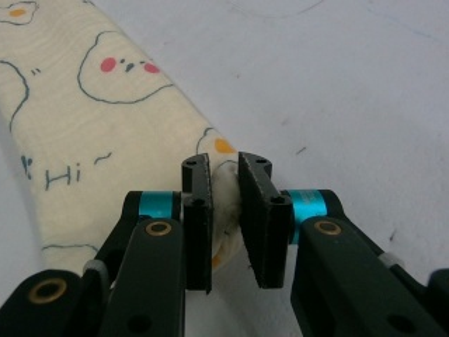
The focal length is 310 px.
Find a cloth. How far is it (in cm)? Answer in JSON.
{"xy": [108, 128], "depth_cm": 13.8}
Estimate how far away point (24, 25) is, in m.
0.189
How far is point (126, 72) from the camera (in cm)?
15.6
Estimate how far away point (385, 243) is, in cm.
9.6
